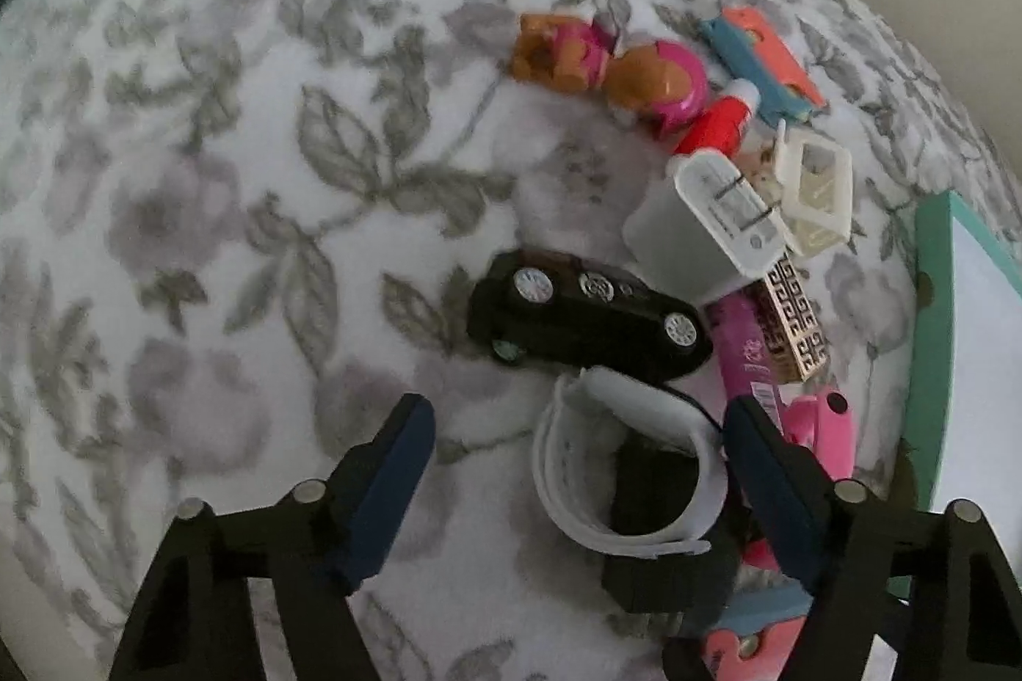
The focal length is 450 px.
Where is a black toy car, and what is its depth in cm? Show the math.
Pixel: (584, 312)
Opposite edges: (468, 300), (709, 333)
Size in pixels = √((709 − 468)² + (333 − 300)²) = 243 px
Actual size ≈ 6.9 cm
Distance from the camera = focal length × actual size ÷ size in pixels = 450 × 6.9 ÷ 243 = 12.8 cm
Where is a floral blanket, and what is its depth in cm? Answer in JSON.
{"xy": [247, 188], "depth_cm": 12.9}
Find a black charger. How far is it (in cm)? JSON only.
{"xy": [666, 577], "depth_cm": 10.6}
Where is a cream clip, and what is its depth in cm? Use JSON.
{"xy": [815, 196], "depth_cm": 16.7}
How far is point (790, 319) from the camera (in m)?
0.16
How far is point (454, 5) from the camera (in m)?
0.17
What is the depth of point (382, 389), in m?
0.13
